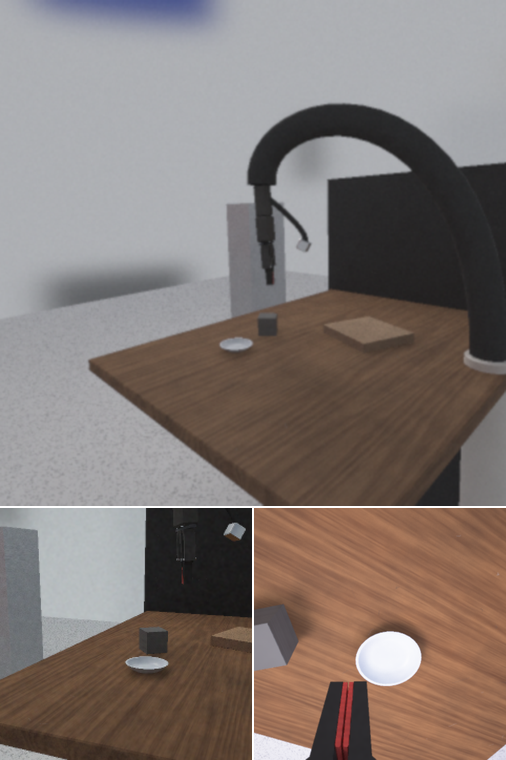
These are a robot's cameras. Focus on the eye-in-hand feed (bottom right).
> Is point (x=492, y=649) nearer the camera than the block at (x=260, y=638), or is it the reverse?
block at (x=260, y=638)
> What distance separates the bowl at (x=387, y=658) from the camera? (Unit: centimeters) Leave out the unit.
28.8
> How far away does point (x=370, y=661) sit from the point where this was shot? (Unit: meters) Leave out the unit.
0.288
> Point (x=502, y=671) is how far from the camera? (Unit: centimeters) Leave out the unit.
31.5
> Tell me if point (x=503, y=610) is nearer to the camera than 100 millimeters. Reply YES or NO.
NO
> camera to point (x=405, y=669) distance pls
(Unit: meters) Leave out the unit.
0.292
